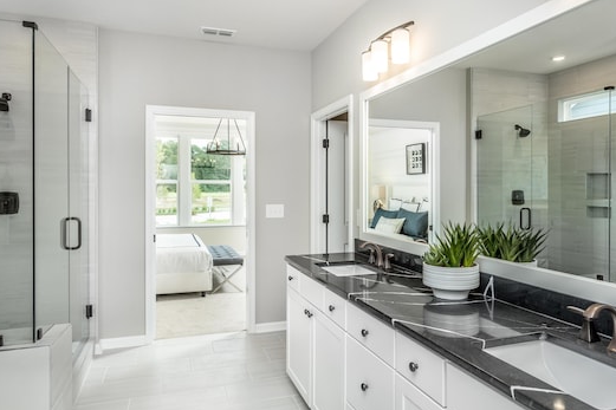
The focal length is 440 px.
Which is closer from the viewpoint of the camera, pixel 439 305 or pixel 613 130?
pixel 613 130

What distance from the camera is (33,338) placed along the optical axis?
2.41m

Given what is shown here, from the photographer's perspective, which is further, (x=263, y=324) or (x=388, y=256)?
(x=263, y=324)

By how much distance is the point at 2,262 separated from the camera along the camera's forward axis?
271cm

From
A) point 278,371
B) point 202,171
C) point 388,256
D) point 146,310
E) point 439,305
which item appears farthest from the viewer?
point 202,171

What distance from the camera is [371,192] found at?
3198 mm

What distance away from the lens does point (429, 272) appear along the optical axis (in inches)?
78.0

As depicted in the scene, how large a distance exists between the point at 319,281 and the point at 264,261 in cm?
198

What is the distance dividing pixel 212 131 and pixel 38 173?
18.1ft

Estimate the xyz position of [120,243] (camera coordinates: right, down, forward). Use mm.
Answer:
(-1629, 337, 3942)

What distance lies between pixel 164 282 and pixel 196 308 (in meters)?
0.69

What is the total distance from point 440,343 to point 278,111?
133 inches

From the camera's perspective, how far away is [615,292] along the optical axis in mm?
1399

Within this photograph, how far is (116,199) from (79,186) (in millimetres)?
333

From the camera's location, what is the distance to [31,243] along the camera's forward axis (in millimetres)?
2592

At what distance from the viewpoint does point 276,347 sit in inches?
154

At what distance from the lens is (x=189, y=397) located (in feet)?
9.84

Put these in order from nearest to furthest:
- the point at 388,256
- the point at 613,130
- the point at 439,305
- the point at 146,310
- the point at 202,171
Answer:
the point at 613,130 < the point at 439,305 < the point at 388,256 < the point at 146,310 < the point at 202,171

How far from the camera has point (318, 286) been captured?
251 centimetres

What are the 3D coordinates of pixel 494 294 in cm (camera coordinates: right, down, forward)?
(84, 40, 197)

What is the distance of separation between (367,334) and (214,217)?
21.6 feet

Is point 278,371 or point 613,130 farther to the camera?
point 278,371

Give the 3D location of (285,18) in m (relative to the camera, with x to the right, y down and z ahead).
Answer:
(-0.18, -1.52, 3.58)
